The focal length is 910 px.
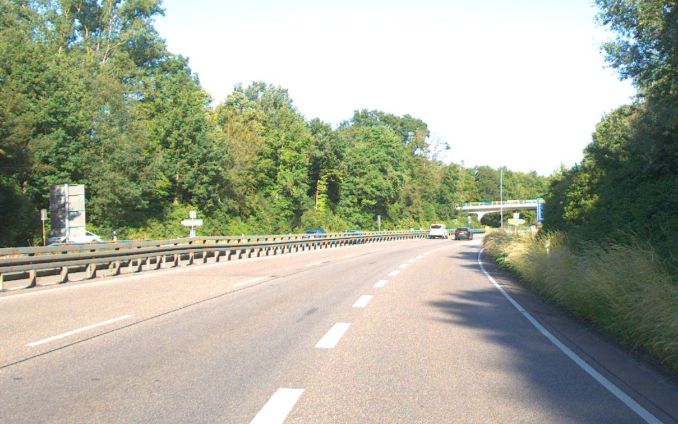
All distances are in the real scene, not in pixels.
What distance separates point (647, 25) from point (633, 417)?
2324 cm

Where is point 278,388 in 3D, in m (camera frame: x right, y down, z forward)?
(-0.57, 1.62, 8.77)

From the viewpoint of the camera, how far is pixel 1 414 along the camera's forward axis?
7.68 metres

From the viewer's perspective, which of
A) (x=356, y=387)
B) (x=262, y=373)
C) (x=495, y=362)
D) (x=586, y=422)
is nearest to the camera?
(x=586, y=422)

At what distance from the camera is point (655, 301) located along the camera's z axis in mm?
9620

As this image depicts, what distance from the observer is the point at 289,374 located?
31.7ft

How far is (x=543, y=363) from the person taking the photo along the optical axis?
10.5 meters

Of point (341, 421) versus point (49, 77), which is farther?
point (49, 77)

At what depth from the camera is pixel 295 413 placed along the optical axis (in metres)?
7.69

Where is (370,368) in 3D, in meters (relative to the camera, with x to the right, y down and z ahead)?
(0.36, 1.66, 10.12)

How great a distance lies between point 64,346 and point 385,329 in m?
4.64

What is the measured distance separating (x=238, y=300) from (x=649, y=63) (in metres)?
15.8

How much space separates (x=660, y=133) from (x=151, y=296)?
17766mm

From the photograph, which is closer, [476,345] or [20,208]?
[476,345]

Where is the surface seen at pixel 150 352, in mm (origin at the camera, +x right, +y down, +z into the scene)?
(-2312, 1655, 11437)

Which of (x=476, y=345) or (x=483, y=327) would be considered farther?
(x=483, y=327)

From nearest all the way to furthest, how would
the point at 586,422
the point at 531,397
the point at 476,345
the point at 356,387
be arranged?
the point at 586,422 < the point at 531,397 < the point at 356,387 < the point at 476,345

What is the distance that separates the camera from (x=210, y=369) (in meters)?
10.0

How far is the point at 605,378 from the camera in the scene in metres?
9.35

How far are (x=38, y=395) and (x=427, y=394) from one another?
3580 mm

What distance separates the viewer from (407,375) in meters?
9.56

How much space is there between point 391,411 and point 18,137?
44.5 m

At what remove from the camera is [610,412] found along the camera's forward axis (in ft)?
24.8
